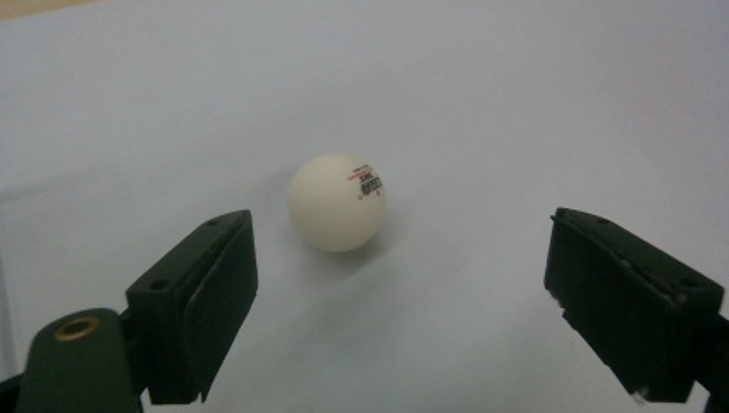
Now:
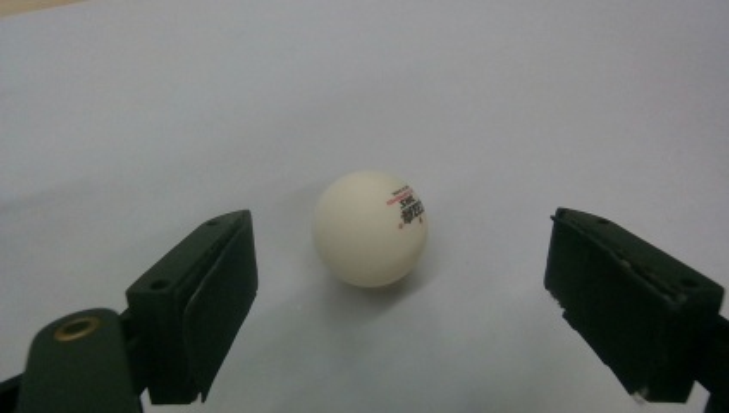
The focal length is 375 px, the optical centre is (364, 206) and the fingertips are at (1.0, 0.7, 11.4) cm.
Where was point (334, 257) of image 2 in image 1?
[306, 227]
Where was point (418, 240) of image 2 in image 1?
[377, 209]
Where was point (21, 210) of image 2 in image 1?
[28, 201]
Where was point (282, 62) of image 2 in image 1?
[265, 62]
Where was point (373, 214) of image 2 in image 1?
[337, 189]
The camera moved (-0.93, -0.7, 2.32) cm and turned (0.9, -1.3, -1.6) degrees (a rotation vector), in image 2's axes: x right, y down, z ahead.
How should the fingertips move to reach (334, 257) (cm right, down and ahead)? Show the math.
Match in image 1: (306, 227)
Lens distortion: small
Corrected for the turn = (306, 227) rotated by (-0.9, 1.3, 1.6) degrees = (314, 231)
Disparity in y = 231 - 257 = -26 px
Pixels from centre = 231 - 206 = 25 px
Depth = (focal length * move down - pixels from centre * move ahead) / disparity = (375 * (-0.7) - 25 * 2.32) / (-26) = (-262.5 - 58) / (-26) = -320.5 / (-26) = 12.3 cm
Right of the camera = (x - centre x) * depth / focal length = (334 - 364) * 12.3 / 375 = -1.0 cm
Down from the camera = (y - centre y) * depth / focal length = (257 - 206) * 12.3 / 375 = 1.7 cm
Offset = (right, down, depth) - fingertips = (-1.0, 1.7, 12.3) - (1.0, 0.7, 11.4) = (-2.0, 1.0, 0.9) cm
Would closing now pinch that exact spot? maybe
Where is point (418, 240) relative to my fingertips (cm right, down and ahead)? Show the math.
Match in image 1: (377, 209)
Lens distortion: small
Corrected for the turn = (377, 209) rotated by (-0.9, 1.3, 1.6) degrees = (385, 215)
Disparity in x = 385 - 418 = -33 px
Pixels from centre = 385 - 364 = 21 px
Depth = (focal length * move right - pixels from centre * move ahead) / disparity = (375 * (-0.93) - 21 * 2.32) / (-33) = (-348.75 - 48.72) / (-33) = -397.47 / (-33) = 12.0 cm
Right of the camera = (x - centre x) * depth / focal length = (418 - 364) * 12.0 / 375 = 1.7 cm
Down from the camera = (y - centre y) * depth / focal length = (240 - 206) * 12.0 / 375 = 1.1 cm
Offset = (right, down, depth) - fingertips = (1.7, 1.1, 12.0) - (1.0, 0.7, 11.4) = (0.7, 0.4, 0.6) cm
Would closing now pinch that exact spot? maybe
